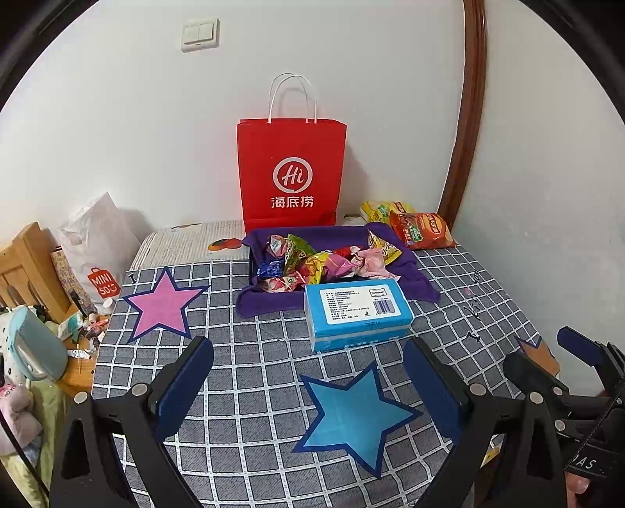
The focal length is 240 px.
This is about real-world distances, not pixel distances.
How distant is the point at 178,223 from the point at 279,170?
341 millimetres

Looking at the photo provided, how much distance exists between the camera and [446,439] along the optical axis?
226 mm

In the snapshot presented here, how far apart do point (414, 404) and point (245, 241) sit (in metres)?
0.434

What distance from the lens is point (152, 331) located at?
33.7cm

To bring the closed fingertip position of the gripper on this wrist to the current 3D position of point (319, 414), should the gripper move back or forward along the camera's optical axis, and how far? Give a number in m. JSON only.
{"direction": "forward", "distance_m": 0.135}

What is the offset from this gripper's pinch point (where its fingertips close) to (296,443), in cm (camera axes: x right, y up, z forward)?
(-1.4, -17.1, 10.2)

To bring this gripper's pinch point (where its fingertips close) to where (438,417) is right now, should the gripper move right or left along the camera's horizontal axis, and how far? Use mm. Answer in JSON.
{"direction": "right", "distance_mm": 49}

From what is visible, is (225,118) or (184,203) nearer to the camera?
(225,118)

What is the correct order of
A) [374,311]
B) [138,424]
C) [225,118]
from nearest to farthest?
[138,424], [374,311], [225,118]

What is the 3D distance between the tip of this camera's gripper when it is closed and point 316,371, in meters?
0.218

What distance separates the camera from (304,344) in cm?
35.2

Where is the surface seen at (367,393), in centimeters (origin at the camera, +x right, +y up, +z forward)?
(8.2, -16.8, 29.3)

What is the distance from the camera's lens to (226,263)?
1.581 feet

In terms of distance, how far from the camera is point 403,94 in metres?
0.498

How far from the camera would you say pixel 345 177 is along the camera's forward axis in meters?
0.639

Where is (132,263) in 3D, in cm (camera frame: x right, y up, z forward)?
(-42.9, 1.9, 47.3)

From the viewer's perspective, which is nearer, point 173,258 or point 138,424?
point 138,424

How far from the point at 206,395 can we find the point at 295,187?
17.06 inches

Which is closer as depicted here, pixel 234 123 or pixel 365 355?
pixel 365 355

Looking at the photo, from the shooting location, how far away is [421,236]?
552 millimetres

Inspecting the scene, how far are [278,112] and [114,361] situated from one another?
2.028 ft

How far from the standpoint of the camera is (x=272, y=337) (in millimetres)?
359

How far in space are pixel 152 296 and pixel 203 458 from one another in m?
0.318

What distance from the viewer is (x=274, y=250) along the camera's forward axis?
46.9 centimetres

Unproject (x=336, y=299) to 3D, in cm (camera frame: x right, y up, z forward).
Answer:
(4.1, -4.2, 34.9)

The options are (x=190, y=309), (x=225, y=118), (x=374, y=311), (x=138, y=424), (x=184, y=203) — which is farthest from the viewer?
(x=184, y=203)

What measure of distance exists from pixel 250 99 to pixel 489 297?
0.728 meters
